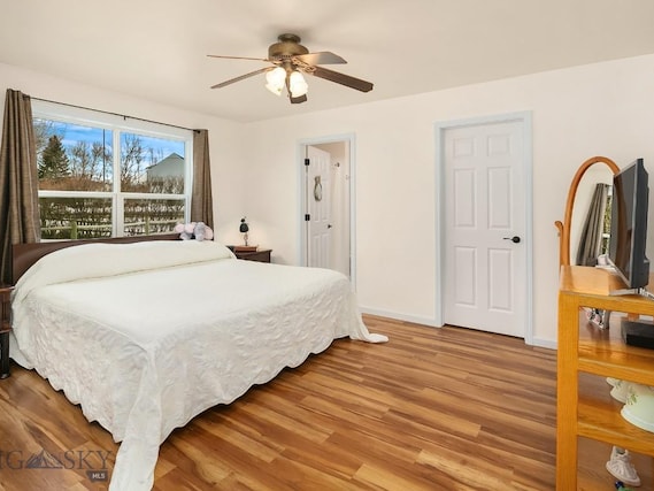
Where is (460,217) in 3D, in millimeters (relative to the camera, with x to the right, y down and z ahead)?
(1336, -275, 3636)

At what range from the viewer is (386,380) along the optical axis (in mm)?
2578

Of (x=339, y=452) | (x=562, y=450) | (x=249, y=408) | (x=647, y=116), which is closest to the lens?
(x=562, y=450)

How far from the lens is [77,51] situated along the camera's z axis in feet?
9.17

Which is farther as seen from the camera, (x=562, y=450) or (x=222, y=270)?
(x=222, y=270)

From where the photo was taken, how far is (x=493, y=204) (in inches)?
135

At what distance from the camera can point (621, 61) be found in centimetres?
275

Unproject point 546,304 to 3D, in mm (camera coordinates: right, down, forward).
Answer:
(1928, 514, 3165)

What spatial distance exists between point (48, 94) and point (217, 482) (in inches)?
138

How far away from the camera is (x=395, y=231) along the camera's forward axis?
3.95 meters

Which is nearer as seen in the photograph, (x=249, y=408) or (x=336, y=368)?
(x=249, y=408)

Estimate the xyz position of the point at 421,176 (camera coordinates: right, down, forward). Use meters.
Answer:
(0.97, -0.70, 3.74)

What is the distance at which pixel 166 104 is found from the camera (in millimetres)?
4179

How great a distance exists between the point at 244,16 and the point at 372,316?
119 inches

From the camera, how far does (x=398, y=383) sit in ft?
8.28

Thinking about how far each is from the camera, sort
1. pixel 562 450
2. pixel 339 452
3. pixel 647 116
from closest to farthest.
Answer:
pixel 562 450
pixel 339 452
pixel 647 116

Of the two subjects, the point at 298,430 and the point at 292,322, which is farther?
the point at 292,322

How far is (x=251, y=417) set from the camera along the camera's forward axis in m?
2.14

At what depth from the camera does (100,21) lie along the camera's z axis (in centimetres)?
235

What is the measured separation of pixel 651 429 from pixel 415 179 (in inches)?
111

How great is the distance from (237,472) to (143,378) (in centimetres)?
61

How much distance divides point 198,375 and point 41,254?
2141 mm

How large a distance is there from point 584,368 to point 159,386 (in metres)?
1.83
